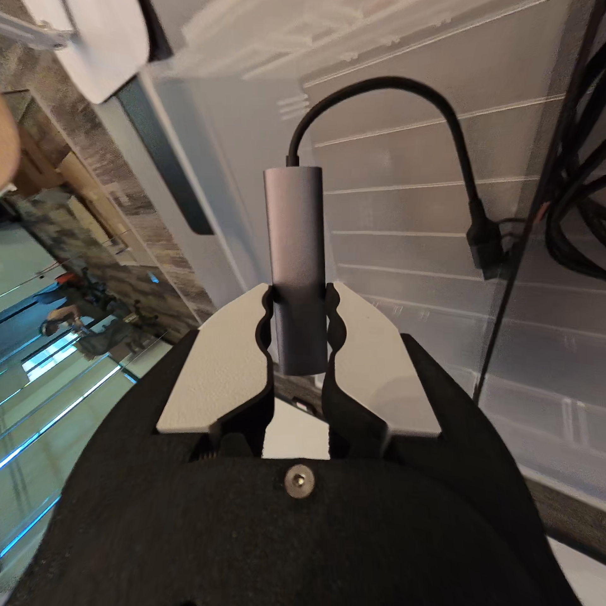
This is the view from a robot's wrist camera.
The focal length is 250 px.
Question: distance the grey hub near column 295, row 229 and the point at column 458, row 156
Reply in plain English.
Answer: Estimated: 10.5 centimeters.

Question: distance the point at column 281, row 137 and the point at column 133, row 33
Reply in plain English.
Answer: Estimated: 15.1 centimeters.

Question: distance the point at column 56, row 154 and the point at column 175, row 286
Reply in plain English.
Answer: Estimated: 140.5 centimeters.

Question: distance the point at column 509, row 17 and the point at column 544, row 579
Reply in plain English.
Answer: Estimated: 18.7 centimeters.

